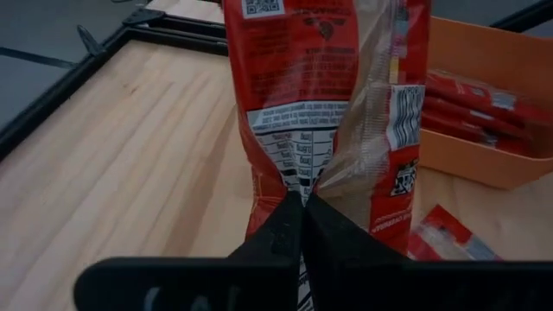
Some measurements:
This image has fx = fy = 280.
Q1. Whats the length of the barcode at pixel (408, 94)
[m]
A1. 0.026 m

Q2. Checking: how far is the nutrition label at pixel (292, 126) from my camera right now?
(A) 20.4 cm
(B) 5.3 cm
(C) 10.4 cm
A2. C

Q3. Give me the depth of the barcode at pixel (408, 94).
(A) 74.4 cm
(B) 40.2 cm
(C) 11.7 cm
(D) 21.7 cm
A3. C

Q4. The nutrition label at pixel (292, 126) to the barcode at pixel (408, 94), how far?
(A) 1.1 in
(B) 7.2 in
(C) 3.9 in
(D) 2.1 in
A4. D

